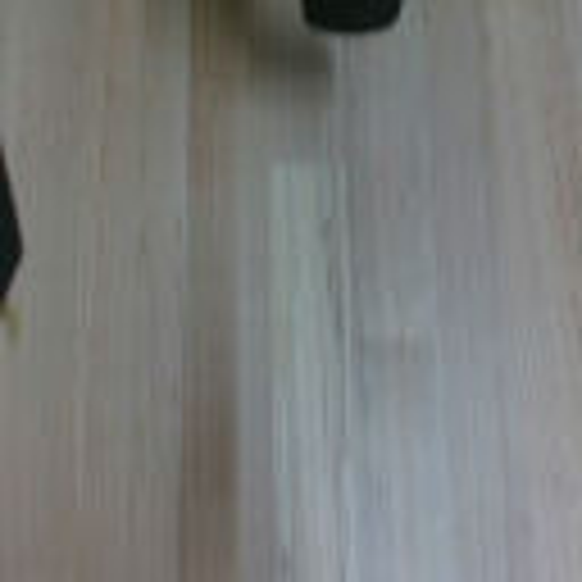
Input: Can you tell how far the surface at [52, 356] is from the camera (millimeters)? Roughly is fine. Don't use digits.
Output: Two hundred thirteen millimetres.
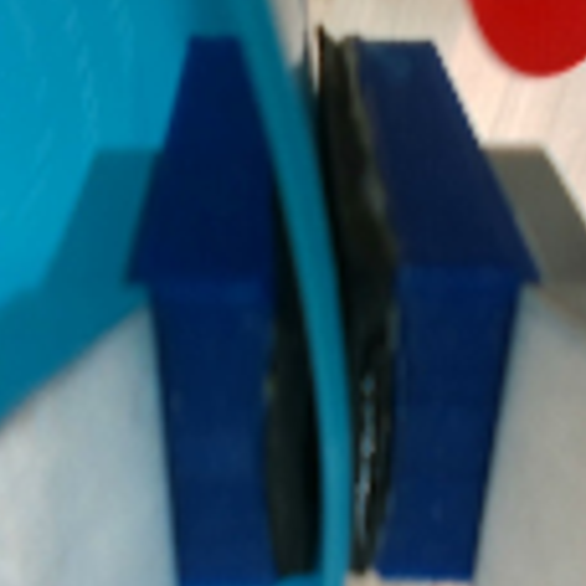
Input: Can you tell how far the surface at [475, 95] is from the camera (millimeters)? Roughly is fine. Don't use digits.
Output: Three hundred fifty-seven millimetres.
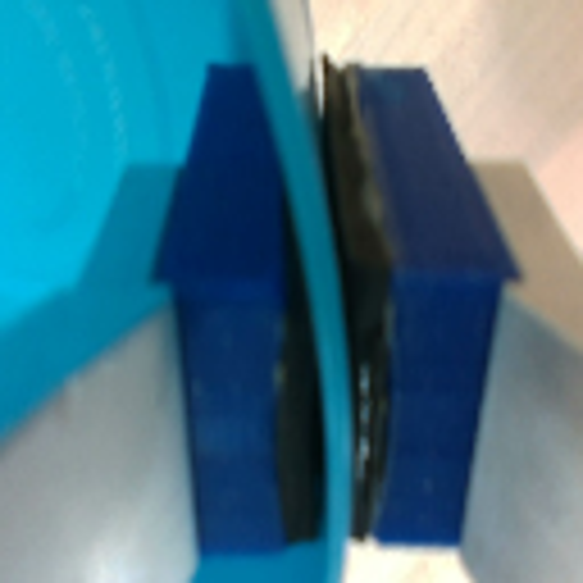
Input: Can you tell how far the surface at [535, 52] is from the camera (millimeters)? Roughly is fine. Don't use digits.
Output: One hundred seventy-nine millimetres.
